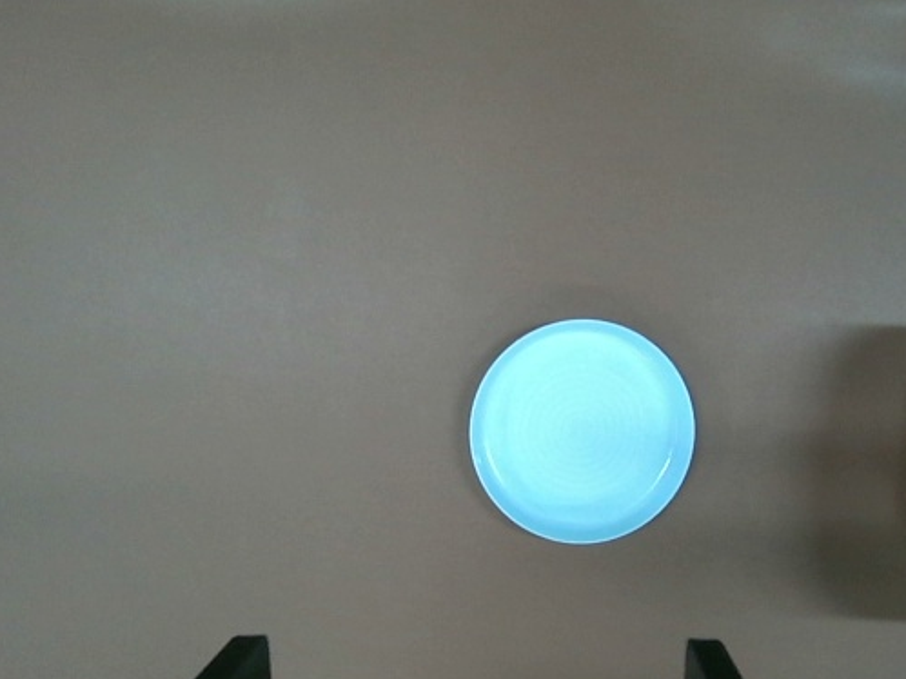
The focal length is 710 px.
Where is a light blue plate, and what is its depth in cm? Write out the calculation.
Location: (581, 413)
Opposite edges: (471, 432), (694, 432)
Size in pixels = 694 − 471 = 223 px
True size ≈ 18.6 cm
Distance from the camera = focal length × true size ÷ size in pixels = 710 × 18.6 ÷ 223 = 59.2 cm
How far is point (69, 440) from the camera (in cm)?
58.6
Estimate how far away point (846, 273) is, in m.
0.60
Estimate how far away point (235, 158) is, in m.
0.57
